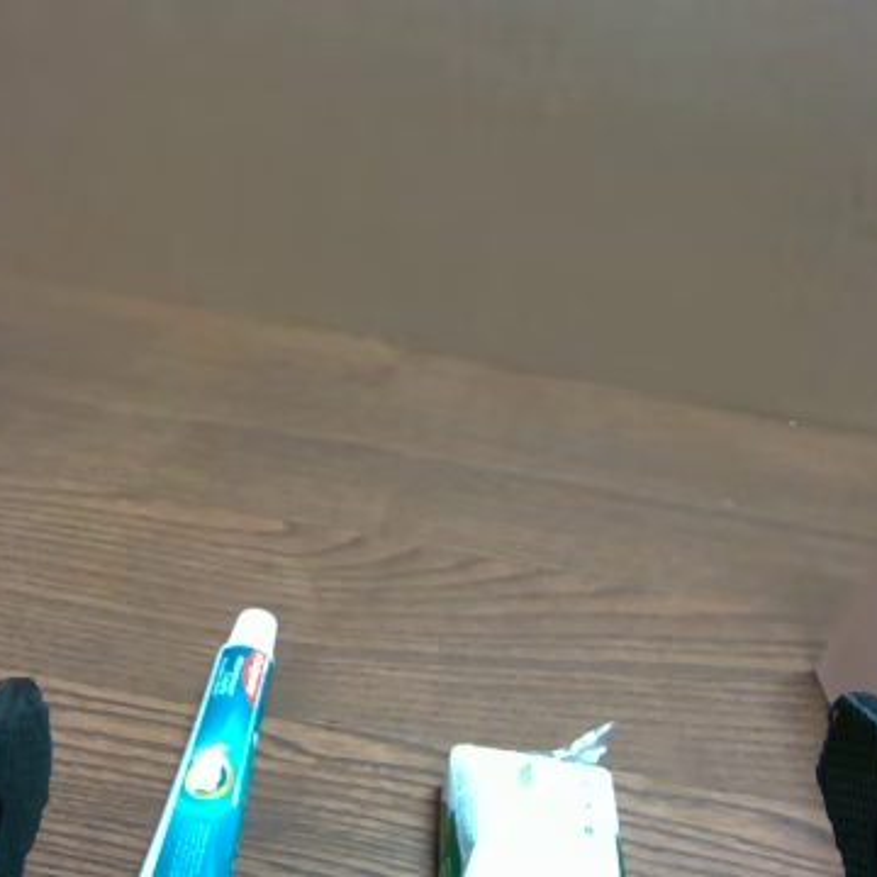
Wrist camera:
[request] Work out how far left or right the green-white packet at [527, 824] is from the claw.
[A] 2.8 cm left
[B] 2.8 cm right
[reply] B
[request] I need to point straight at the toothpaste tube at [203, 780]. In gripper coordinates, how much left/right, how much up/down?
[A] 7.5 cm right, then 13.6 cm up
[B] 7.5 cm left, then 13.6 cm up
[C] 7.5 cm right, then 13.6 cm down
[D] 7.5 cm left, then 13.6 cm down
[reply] D
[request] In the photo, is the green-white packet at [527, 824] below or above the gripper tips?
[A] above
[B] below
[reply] B
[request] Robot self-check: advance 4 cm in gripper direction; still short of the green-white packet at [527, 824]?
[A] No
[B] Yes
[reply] B
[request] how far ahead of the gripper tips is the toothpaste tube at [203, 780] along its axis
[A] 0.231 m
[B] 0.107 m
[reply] B
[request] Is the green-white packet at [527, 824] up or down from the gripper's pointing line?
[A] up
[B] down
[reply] B
